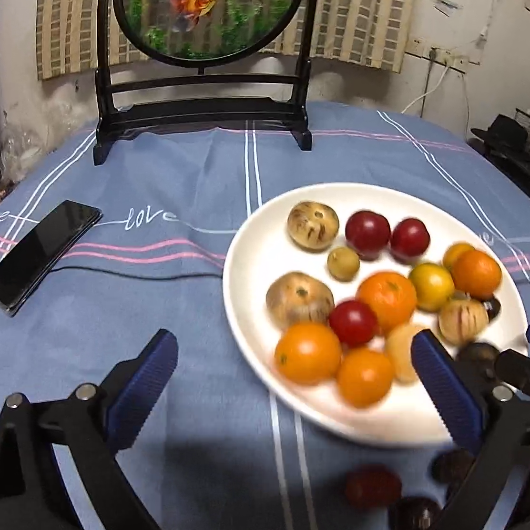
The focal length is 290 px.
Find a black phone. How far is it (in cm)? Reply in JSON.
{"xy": [48, 249], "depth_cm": 21.4}
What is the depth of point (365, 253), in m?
0.248
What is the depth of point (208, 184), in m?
0.326
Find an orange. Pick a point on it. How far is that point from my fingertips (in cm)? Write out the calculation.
Where the fingertips would meet: pixel (292, 324), depth ≈ 13.1 cm
Orange: pixel (307, 353), depth ≈ 14.7 cm
Forward = object depth - fingertip depth = 14.7 - 13.1 = 1.6 cm
Right of the fingertips ≈ 0.8 cm
Down from the fingertips ≈ 2.1 cm
Straight-line distance = √(forward² + right² + down²) = √(1.6² + 0.8² + 2.1²) = 2.8 cm
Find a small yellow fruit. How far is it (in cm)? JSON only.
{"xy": [432, 280], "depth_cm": 20.3}
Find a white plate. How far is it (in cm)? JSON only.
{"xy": [262, 252], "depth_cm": 23.7}
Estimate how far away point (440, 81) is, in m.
1.015
